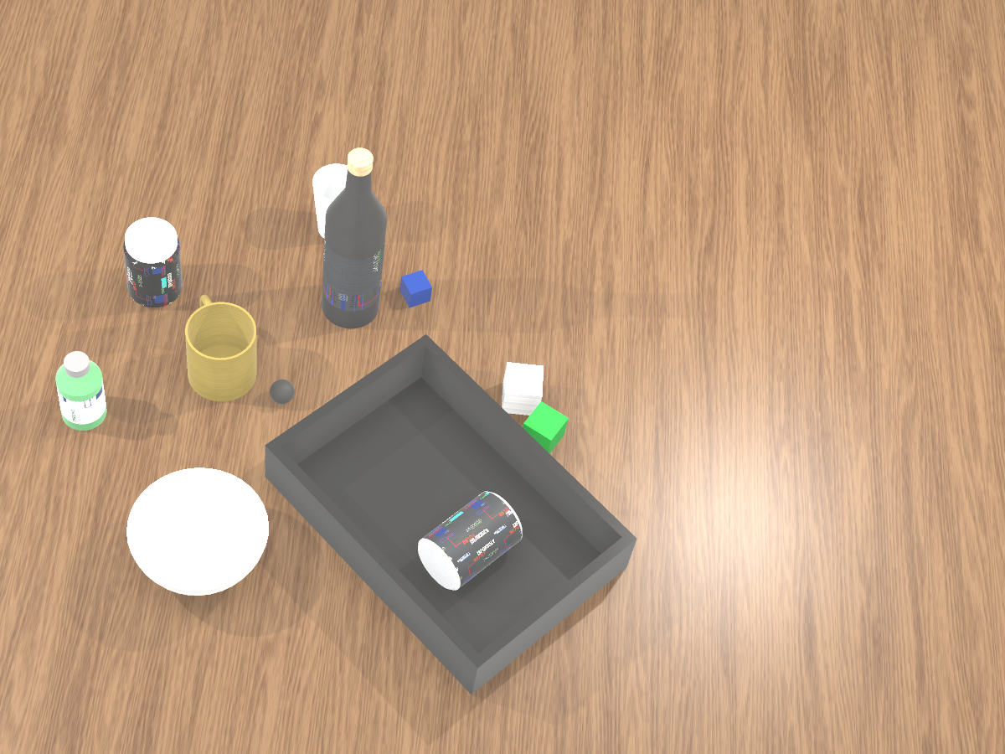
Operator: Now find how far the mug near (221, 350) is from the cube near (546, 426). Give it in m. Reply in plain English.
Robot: The distance separating the cube near (546, 426) and the mug near (221, 350) is roughly 0.43m.
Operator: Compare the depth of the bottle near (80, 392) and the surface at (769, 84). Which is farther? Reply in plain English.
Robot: Of the bottle near (80, 392) and the surface at (769, 84), the more remote from the camera is the surface at (769, 84).
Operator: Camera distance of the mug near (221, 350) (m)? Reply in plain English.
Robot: In camera coordinates, the mug near (221, 350) has a depth of 2.33m.
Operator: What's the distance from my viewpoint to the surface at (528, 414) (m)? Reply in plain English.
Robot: The camera sees the surface at (528, 414) at a depth of 2.33m.
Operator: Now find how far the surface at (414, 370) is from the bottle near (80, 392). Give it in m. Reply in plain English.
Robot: The real-world distance between the bottle near (80, 392) and the surface at (414, 370) is approximately 0.42m.
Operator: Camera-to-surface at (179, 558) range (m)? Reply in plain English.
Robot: The depth of the surface at (179, 558) is 2.16m.
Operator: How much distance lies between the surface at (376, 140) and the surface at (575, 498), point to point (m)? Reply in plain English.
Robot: In the real scene, the surface at (376, 140) and the surface at (575, 498) are separated by 0.66m, point to point.
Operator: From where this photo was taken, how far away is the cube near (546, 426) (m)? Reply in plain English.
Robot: The range from the camera to the cube near (546, 426) is 2.28m.
